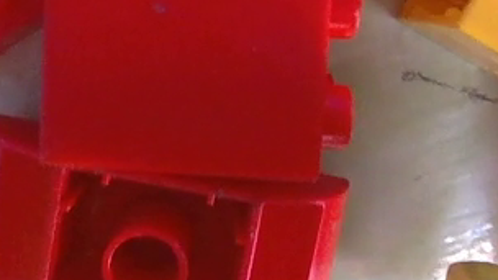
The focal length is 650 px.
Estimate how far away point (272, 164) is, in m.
0.087
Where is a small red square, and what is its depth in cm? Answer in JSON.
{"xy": [189, 45], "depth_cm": 8.6}
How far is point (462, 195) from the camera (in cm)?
11.8
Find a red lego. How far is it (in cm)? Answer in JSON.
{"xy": [182, 277], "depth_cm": 9.9}
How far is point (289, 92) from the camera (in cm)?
8.6
